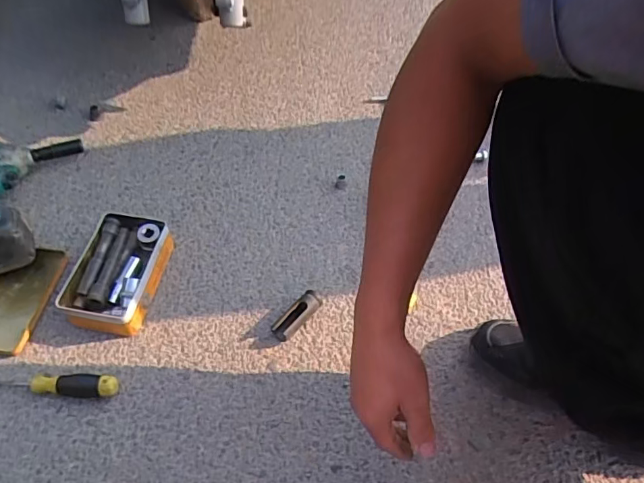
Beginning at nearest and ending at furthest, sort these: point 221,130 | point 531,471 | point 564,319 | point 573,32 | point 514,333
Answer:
point 573,32 → point 564,319 → point 531,471 → point 514,333 → point 221,130

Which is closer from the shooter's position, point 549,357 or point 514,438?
point 549,357

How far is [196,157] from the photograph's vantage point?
85.4 centimetres

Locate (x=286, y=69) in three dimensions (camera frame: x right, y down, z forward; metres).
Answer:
(-0.073, -0.326, 1.011)

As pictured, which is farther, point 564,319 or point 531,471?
point 531,471

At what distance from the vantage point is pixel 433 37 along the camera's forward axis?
1.278ft

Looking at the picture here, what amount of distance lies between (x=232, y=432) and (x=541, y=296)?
14.86 inches

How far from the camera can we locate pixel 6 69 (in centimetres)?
98.9

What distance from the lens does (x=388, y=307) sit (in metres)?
0.395

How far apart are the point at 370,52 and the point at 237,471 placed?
85.7cm

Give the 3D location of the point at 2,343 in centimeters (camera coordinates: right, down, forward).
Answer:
(-42.4, 13.6, 62.0)

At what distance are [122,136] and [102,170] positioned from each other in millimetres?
83

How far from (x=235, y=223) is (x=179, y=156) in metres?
0.177

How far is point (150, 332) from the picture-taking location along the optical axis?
2.146 ft

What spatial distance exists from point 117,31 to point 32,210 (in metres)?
0.494

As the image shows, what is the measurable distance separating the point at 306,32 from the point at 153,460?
2.891 ft

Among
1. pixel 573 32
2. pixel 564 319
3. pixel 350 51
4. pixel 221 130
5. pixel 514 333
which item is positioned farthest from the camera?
pixel 350 51

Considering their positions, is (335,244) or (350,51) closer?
(335,244)

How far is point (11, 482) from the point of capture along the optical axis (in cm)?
52.1

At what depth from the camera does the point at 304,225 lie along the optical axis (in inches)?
30.80

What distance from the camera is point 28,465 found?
0.532m

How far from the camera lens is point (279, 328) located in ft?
2.156

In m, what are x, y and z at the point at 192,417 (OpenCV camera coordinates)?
(-0.162, 0.219, 0.582)
